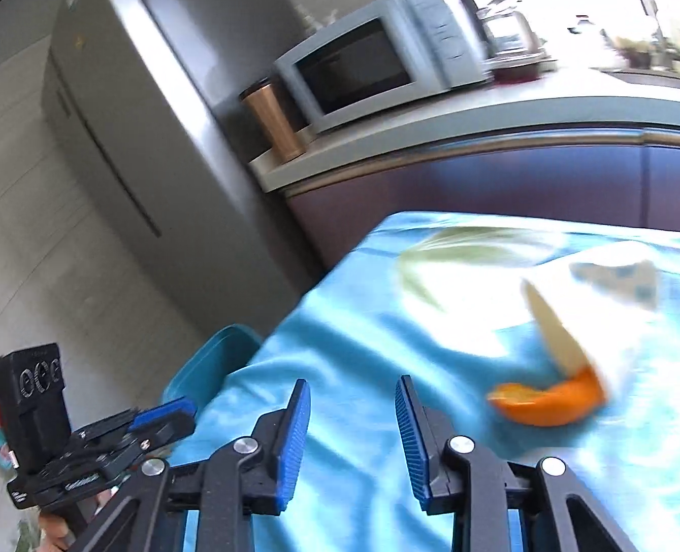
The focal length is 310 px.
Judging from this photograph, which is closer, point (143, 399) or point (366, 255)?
point (366, 255)

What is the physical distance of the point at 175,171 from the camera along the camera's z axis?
679 millimetres

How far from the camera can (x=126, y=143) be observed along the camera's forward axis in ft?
2.241

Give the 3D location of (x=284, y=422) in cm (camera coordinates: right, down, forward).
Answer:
(-1.7, 4.4, 8.7)

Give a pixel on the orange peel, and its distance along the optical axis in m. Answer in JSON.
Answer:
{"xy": [550, 401], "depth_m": 0.124}

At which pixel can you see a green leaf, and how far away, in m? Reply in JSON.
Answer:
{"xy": [456, 260], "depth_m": 0.278}

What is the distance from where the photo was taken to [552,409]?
12.2 centimetres

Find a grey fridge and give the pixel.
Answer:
[110,112]

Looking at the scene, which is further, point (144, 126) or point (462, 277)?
point (144, 126)

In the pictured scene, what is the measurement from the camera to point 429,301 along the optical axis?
255 millimetres

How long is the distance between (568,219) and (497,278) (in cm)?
32.6

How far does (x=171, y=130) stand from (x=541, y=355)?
762mm

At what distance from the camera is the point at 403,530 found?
12.6 cm

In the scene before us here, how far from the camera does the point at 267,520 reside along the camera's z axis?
0.161 m

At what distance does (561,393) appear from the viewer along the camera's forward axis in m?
0.124

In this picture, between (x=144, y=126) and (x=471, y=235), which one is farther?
(x=144, y=126)

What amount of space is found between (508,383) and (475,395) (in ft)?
0.075

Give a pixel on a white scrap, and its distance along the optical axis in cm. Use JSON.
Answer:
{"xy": [618, 277], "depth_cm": 13.1}

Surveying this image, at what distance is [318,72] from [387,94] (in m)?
0.192

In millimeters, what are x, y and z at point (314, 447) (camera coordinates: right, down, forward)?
(-19, 120, 196)

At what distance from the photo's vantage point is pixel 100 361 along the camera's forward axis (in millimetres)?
1060
